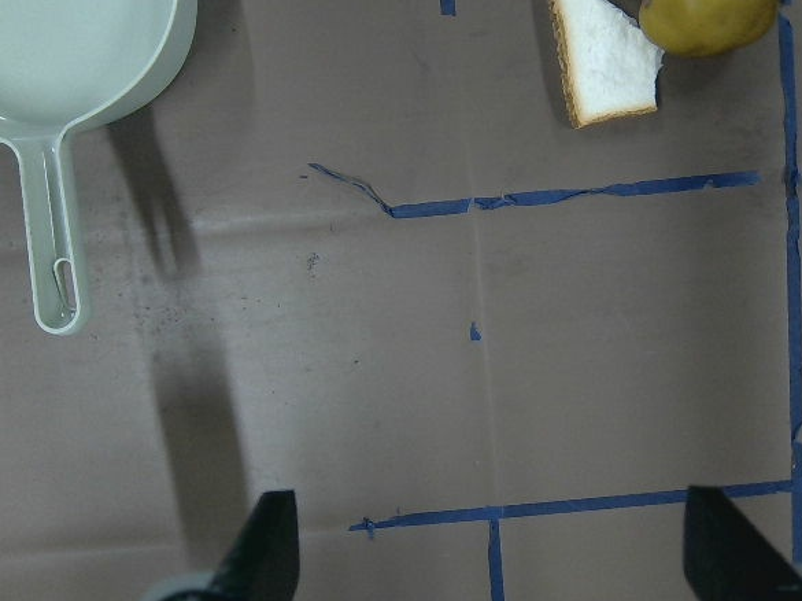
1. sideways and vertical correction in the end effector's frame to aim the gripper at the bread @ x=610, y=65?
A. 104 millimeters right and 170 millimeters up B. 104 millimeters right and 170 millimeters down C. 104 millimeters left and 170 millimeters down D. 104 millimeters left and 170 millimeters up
A
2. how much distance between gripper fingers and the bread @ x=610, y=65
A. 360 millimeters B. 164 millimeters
A
